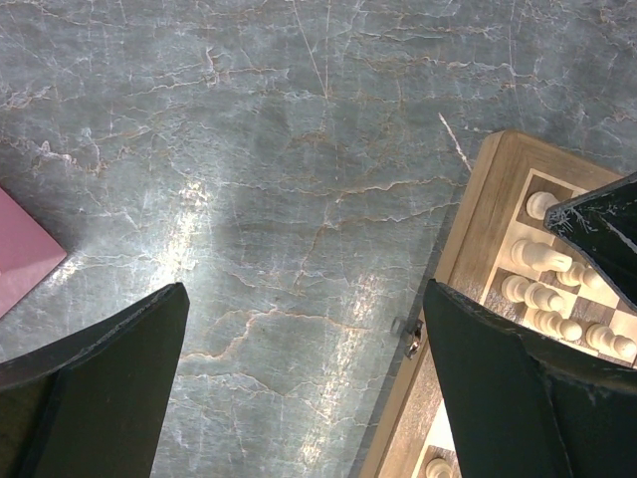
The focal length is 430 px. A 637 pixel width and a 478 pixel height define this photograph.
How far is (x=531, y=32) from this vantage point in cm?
28.5

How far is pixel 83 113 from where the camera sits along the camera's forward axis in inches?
9.86

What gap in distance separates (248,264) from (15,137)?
0.510 ft

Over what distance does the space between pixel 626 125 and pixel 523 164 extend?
101 millimetres

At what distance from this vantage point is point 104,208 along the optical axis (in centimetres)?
25.8

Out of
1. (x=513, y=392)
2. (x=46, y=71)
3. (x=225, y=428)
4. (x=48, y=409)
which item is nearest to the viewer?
(x=48, y=409)

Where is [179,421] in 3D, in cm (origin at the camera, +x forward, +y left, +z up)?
(27.7, 9.1, -12.0)

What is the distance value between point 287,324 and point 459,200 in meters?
0.14

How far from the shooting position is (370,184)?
0.28 metres

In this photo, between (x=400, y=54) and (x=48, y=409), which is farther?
(x=400, y=54)

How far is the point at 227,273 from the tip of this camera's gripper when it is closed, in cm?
13.4

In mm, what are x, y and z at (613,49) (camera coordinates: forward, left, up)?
(294, -201, 129)

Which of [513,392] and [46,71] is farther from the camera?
[46,71]

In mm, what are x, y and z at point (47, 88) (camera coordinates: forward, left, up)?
(246, 159, 88)

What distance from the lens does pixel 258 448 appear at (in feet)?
0.94

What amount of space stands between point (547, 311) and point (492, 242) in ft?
0.19

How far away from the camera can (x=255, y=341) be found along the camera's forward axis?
27.9cm

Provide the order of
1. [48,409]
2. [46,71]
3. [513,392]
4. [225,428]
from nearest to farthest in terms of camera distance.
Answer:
[48,409], [513,392], [46,71], [225,428]

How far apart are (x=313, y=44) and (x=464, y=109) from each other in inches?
4.20

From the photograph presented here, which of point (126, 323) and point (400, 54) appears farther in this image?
point (400, 54)

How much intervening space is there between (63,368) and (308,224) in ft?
0.68

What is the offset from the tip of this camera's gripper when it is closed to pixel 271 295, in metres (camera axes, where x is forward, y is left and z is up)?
(0.128, 0.026, -0.017)

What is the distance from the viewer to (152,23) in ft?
0.82

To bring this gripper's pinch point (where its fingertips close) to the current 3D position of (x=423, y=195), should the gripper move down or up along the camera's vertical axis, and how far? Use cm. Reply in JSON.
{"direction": "up", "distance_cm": 4.8}

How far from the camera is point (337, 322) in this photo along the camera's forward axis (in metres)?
0.29

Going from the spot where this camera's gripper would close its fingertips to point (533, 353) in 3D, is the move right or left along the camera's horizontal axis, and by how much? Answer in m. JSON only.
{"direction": "right", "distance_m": 0.048}

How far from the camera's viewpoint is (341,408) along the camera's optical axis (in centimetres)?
29.3
